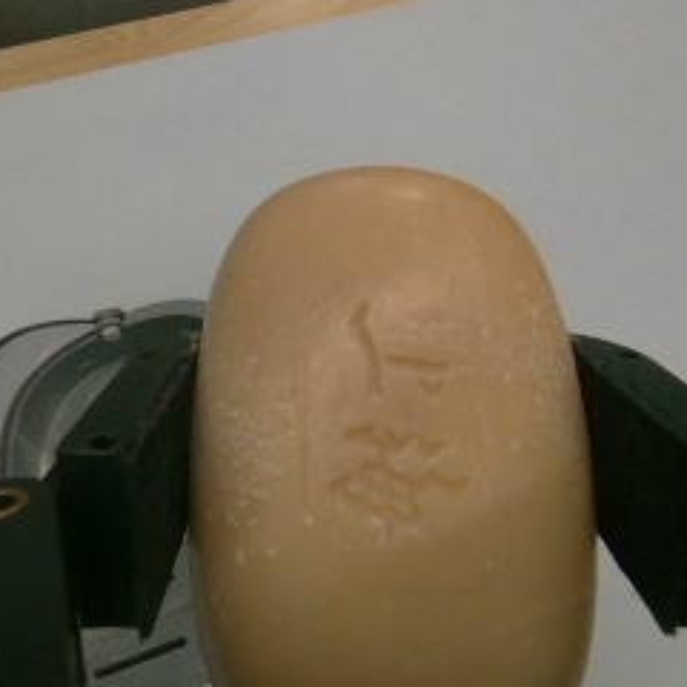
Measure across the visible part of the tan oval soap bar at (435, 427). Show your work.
Real span ≈ 5.1 cm
Endpoints: (196, 427), (585, 427)
Apparent span = 585 - 196 = 389 px
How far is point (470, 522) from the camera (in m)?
0.070
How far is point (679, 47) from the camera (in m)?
0.360
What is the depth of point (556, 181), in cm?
29.4
